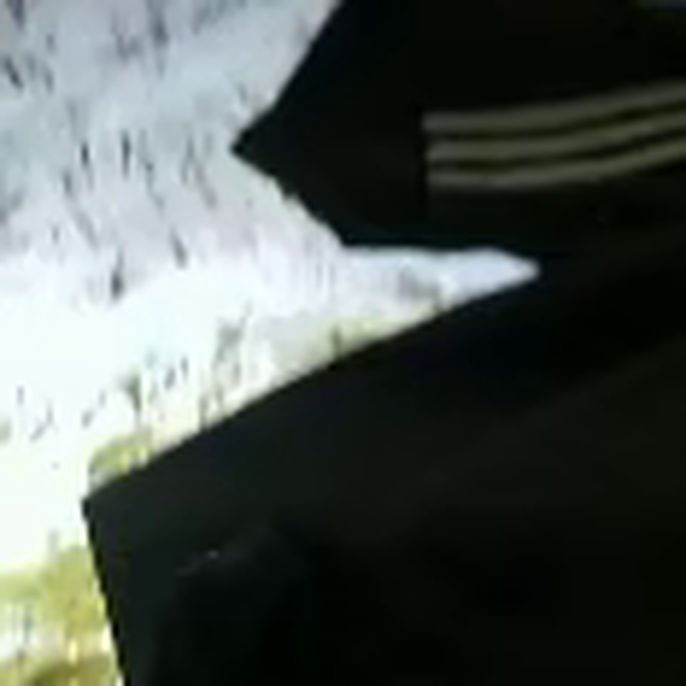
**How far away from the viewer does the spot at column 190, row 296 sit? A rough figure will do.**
20 in

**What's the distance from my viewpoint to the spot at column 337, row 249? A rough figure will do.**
20 in

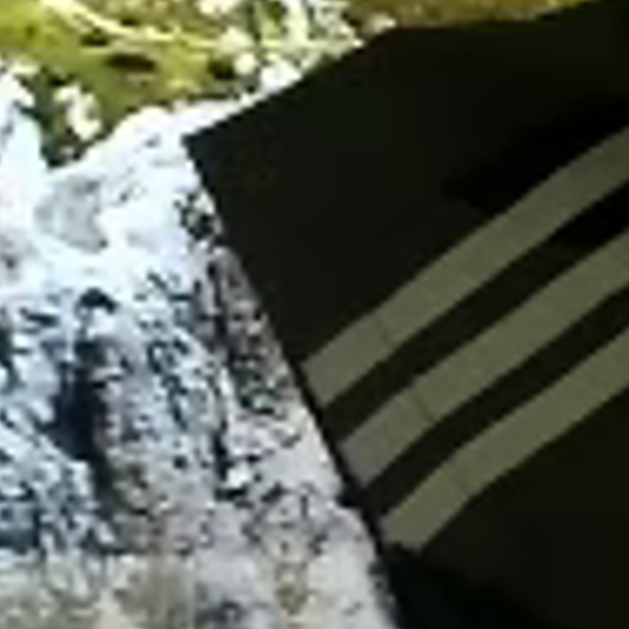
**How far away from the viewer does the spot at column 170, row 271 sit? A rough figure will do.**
14 in

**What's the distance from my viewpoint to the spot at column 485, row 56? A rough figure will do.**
14 in

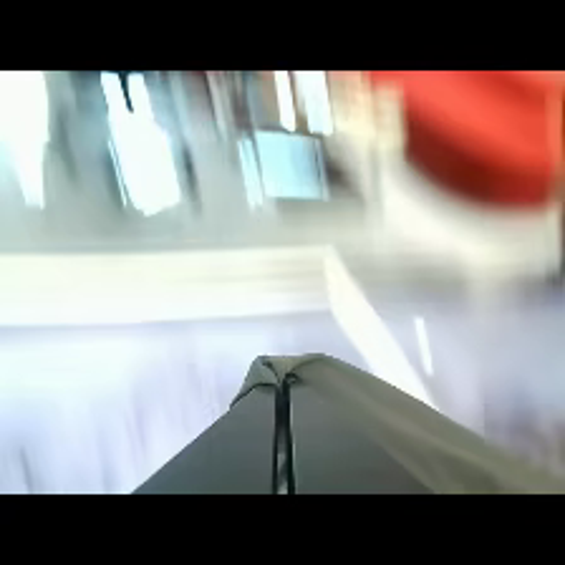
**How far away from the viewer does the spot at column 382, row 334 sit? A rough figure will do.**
37 in

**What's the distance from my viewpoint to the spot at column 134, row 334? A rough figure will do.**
34 in

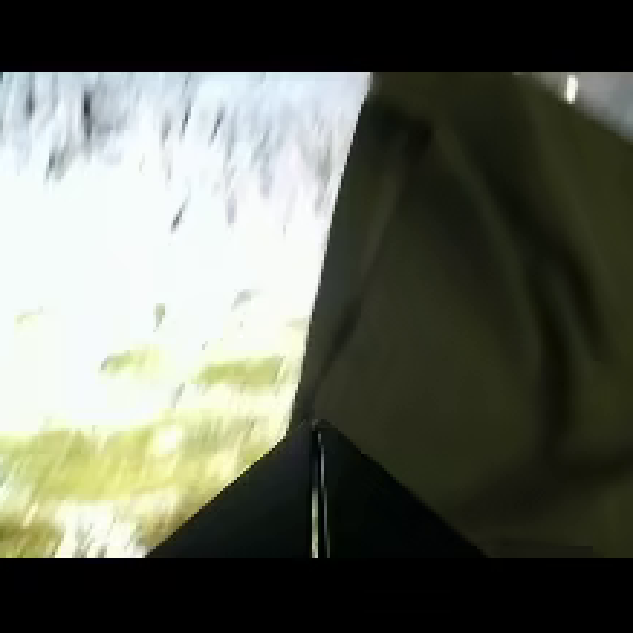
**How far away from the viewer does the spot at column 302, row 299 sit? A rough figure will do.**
14 in

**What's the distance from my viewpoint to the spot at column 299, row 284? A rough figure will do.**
14 in

